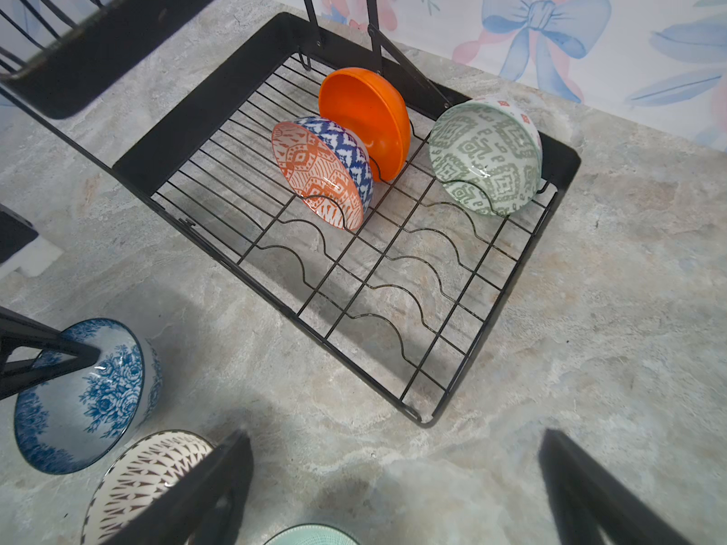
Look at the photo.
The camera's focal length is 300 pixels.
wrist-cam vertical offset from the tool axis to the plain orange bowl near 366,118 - Up 8 cm
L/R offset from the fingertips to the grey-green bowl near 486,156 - Right 10 cm
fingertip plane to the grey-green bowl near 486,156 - 30 cm
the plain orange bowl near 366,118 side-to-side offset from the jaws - Left 3 cm
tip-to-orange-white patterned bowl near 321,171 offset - Left 8 cm, up 3 cm, forward 30 cm
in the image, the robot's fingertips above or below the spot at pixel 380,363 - Below
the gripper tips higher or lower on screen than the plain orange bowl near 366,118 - Lower
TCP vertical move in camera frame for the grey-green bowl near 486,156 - Up
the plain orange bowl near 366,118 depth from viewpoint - 33 cm
